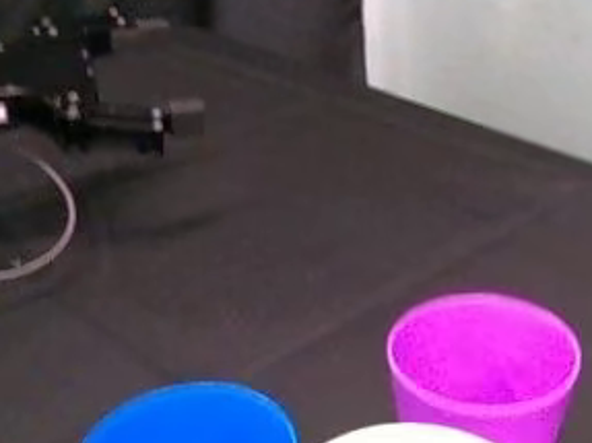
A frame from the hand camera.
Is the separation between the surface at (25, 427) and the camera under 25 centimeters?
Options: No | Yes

No

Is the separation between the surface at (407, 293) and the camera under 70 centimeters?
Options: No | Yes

Yes

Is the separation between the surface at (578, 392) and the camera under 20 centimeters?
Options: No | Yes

No

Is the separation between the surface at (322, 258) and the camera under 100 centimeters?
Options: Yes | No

Yes

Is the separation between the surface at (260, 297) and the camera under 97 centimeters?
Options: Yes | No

Yes

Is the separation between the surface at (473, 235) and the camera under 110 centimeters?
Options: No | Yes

Yes

